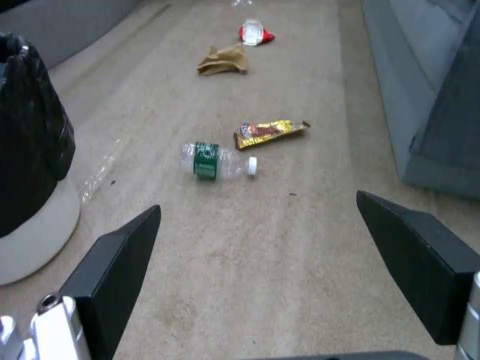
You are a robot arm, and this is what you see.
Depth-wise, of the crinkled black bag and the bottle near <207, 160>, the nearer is the crinkled black bag.
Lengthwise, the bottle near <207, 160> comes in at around 17 cm.
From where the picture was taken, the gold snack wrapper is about 66 cm away.
